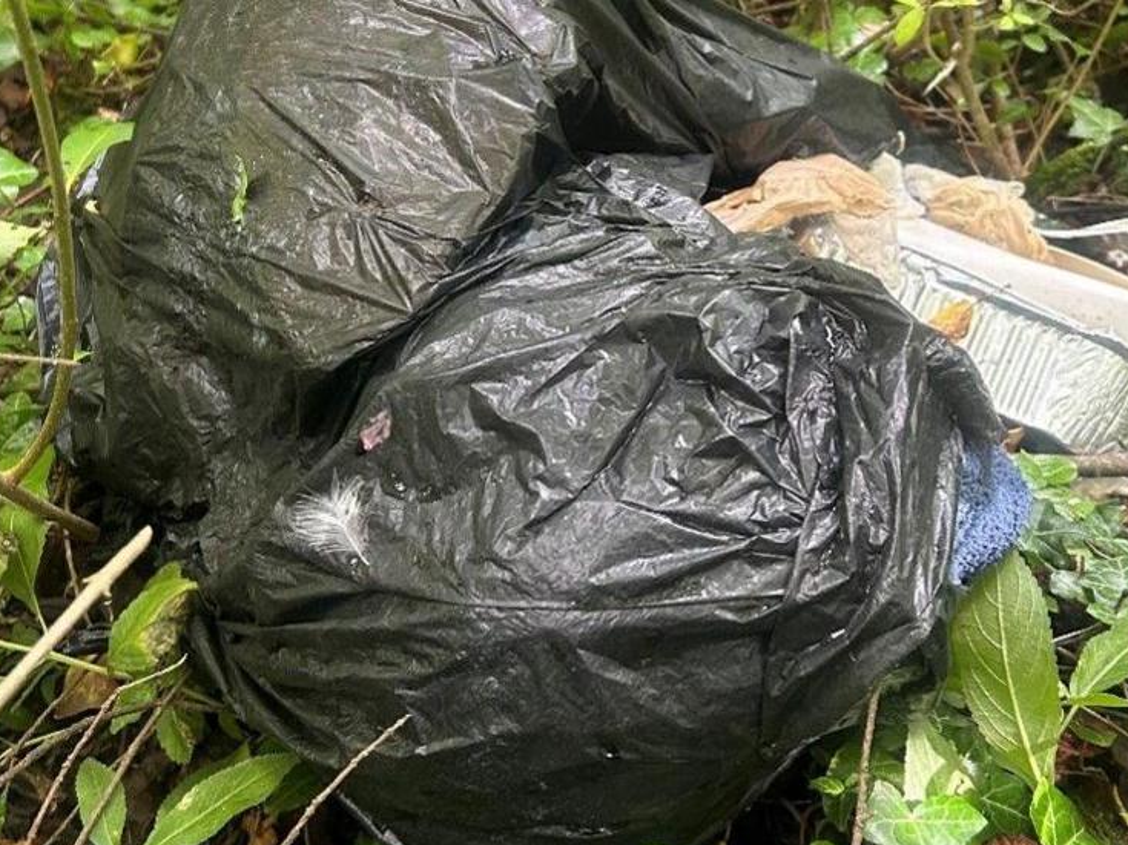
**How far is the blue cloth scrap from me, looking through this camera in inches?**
32.4 inches

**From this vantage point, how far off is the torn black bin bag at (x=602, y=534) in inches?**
29.2 inches

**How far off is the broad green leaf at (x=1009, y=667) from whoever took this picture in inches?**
31.9 inches

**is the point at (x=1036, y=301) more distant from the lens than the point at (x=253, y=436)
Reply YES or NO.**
YES

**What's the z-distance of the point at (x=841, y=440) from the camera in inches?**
30.8 inches

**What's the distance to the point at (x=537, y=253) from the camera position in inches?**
32.7 inches

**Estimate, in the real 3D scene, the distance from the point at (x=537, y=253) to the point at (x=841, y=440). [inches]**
7.9 inches

